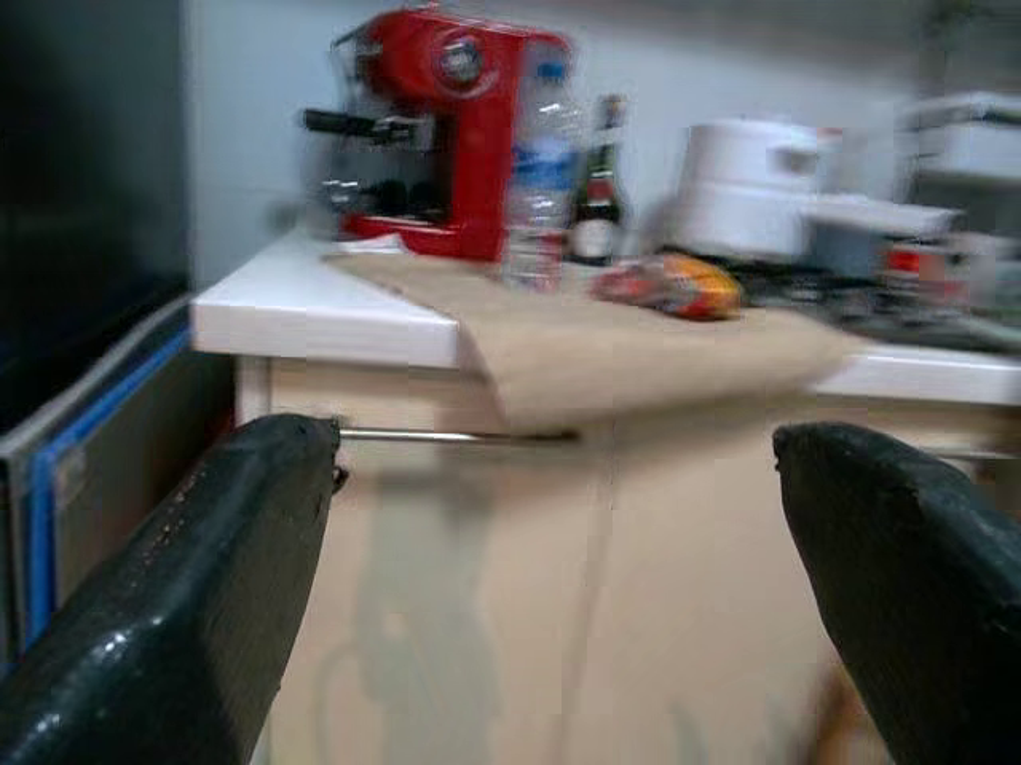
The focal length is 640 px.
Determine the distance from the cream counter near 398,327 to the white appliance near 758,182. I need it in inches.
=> 24.2 inches
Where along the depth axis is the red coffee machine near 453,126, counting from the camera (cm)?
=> 80.6 centimetres
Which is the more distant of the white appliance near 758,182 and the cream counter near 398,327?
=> the white appliance
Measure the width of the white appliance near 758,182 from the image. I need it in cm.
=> 17.7 centimetres
